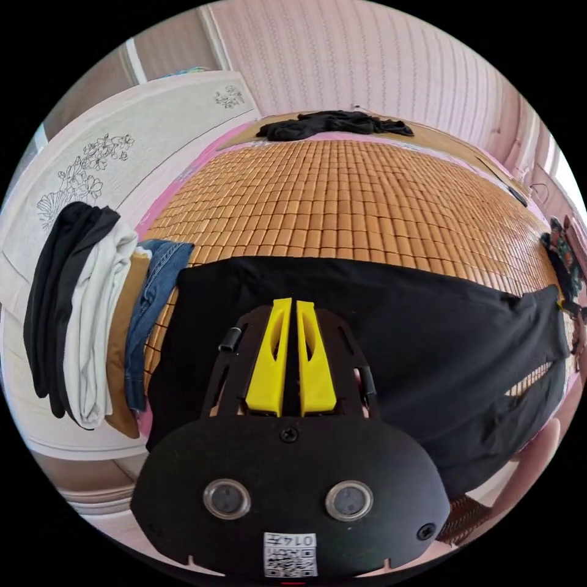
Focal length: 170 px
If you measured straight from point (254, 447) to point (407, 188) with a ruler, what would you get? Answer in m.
Straight line: 0.551 metres.
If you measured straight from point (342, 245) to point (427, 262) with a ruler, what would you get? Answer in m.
Straight line: 0.160 metres.
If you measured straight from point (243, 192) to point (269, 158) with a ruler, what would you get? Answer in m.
Straight line: 0.254 metres.
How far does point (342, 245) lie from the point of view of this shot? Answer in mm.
I'd estimate 282 millimetres.
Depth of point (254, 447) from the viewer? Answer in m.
Depth: 0.041 metres.
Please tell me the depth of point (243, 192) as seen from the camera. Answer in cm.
Point (243, 192) sits about 40.8 centimetres away.
